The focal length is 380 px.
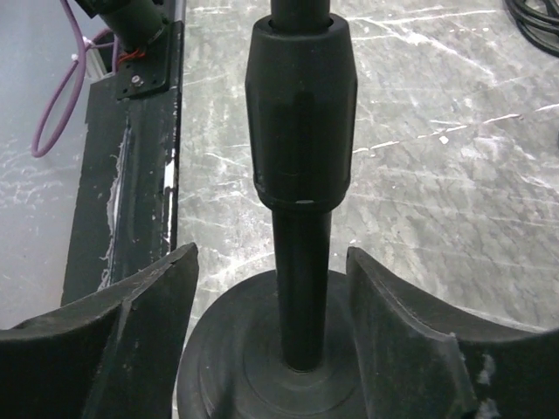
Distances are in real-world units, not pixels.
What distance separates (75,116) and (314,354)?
460 millimetres

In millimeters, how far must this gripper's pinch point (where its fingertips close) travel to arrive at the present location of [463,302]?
187

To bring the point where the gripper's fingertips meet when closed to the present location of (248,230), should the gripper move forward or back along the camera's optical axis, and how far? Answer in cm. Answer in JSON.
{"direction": "forward", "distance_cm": 19.3}

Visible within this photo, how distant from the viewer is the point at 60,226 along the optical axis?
40.8cm

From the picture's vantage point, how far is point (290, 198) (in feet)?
0.33

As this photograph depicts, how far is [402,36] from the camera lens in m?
0.38

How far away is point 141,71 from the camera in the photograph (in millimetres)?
463

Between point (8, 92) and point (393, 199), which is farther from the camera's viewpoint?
point (8, 92)

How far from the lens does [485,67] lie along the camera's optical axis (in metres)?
0.34

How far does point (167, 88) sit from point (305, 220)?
0.40 meters

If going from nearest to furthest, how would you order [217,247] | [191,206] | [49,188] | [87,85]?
[217,247] < [191,206] < [49,188] < [87,85]

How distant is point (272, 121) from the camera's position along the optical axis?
0.289 ft

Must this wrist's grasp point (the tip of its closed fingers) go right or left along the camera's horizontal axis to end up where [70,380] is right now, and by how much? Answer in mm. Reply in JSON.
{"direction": "left", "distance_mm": 31}

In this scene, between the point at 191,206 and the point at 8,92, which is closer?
the point at 191,206

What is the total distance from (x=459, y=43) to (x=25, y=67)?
0.58m

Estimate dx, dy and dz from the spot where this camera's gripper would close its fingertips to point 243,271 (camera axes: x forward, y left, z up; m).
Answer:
(0.179, 0.028, -0.035)

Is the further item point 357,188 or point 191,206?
point 191,206

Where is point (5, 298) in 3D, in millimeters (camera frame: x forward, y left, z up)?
(392, 284, -92)

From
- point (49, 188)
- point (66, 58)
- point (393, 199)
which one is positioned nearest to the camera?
point (393, 199)

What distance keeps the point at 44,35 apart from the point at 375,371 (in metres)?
0.69

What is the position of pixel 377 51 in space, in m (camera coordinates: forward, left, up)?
(0.381, -0.100, 0.161)

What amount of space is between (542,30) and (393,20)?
0.14 metres

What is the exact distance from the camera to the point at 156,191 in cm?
39.1

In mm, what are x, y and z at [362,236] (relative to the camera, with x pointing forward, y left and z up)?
(309, -67, -22)

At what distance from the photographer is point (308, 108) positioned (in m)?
0.09

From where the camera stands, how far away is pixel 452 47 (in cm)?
35.6

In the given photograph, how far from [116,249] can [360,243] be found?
0.24 metres
